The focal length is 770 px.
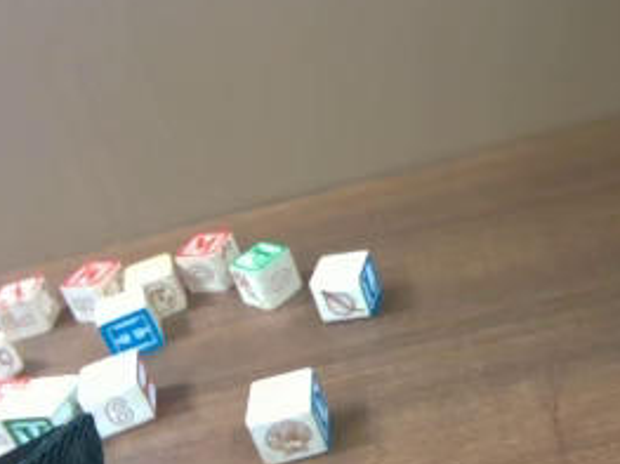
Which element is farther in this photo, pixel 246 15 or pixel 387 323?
pixel 246 15

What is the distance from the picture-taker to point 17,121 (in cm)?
62.9

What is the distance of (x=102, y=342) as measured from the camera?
1.752 ft

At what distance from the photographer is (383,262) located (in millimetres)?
511

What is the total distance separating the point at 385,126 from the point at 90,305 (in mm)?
250

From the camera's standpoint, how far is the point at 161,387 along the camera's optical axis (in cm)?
46.8

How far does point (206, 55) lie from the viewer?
0.596 m

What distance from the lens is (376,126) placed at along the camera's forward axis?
0.616 meters

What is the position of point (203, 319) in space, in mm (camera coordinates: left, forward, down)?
(64, 520, 55)

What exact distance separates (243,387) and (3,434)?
0.403ft

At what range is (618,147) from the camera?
1.798ft

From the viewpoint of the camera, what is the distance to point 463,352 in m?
0.402

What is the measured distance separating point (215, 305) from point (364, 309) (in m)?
0.119

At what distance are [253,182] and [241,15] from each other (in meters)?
0.137

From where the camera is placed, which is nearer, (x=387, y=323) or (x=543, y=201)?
(x=387, y=323)

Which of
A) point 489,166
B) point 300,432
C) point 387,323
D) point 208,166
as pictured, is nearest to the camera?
point 300,432

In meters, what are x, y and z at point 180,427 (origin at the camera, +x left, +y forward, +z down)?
(0.064, 0.429, 0.101)

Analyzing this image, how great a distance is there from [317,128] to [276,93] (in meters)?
0.042

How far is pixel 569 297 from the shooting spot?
1.348ft

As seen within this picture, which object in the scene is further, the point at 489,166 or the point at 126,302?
the point at 489,166

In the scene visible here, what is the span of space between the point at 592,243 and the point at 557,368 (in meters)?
0.115

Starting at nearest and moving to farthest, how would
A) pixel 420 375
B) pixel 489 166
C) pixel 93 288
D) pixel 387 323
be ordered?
pixel 420 375, pixel 387 323, pixel 93 288, pixel 489 166

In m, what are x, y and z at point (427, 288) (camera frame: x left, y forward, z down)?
(-0.073, 0.464, 0.034)
